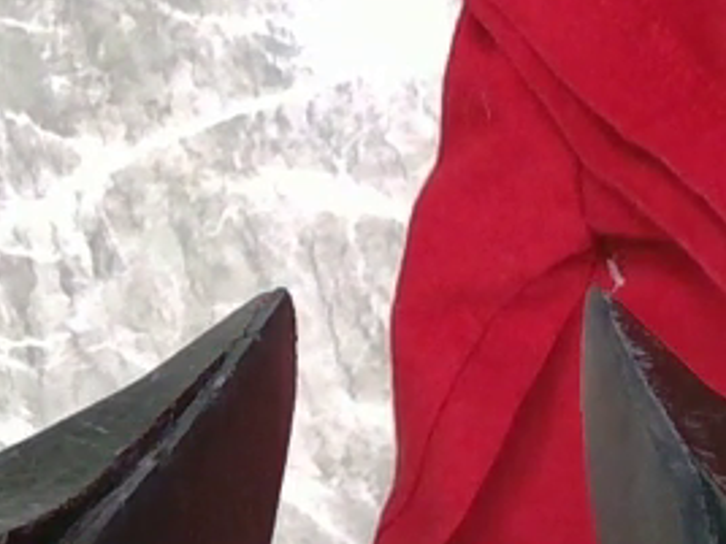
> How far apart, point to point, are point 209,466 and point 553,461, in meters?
0.154m.
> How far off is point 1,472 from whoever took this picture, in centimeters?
9.2cm.
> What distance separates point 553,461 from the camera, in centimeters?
24.7cm.
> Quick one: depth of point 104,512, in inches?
3.2in.
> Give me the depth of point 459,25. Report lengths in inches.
9.5in.
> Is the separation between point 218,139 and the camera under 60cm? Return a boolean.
True
